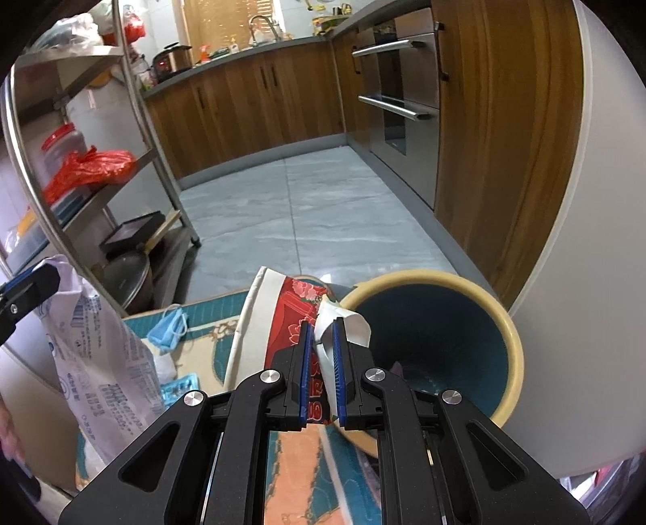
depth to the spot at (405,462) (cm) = 4.3
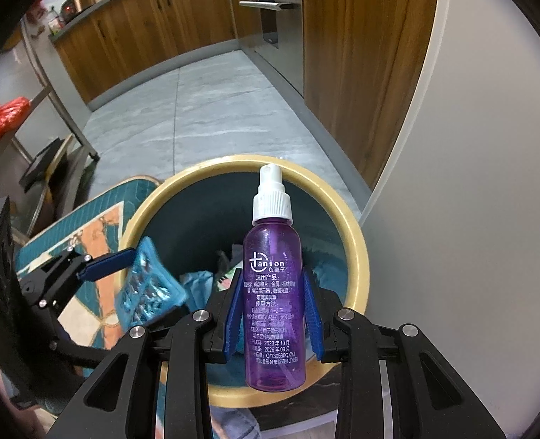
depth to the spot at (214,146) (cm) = 65.3
